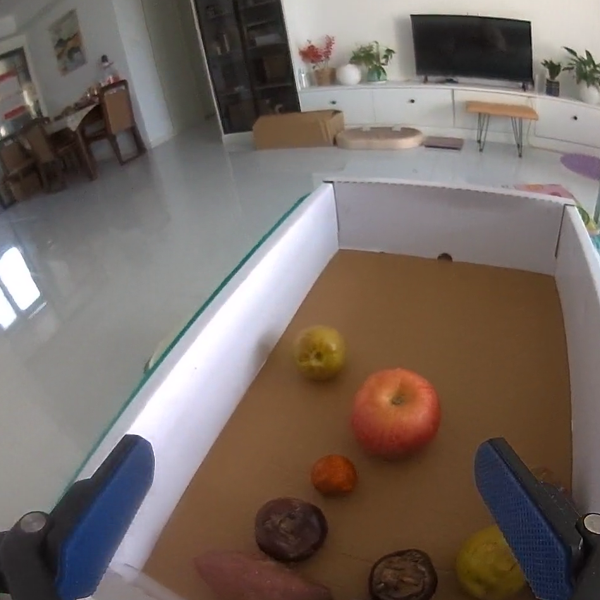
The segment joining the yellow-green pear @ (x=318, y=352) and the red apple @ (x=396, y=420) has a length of 97 mm.
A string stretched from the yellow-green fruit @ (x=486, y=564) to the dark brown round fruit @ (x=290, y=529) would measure 124 mm.
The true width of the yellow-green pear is 43 mm.
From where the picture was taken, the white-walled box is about 417 mm away.
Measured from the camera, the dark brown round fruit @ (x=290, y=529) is 226 mm away.
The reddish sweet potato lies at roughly 200 mm from the camera.
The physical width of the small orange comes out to 34 mm.
